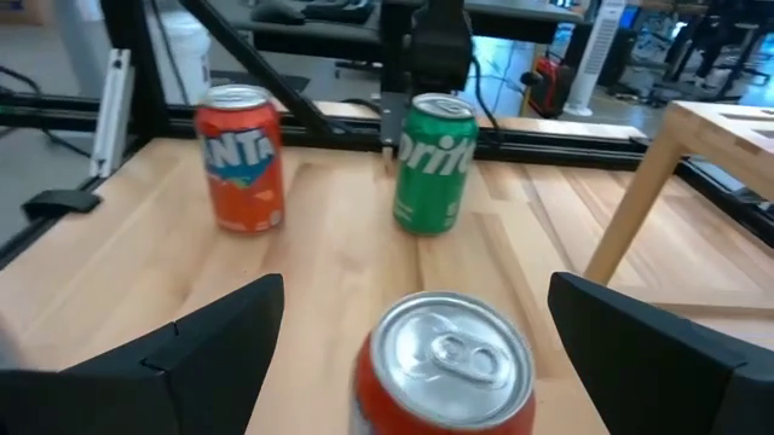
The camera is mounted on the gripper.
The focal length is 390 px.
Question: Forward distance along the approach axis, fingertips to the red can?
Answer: 0.7cm.

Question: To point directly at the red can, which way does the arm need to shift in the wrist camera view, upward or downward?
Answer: Down.

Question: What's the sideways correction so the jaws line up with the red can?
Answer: 1.0cm to the right.

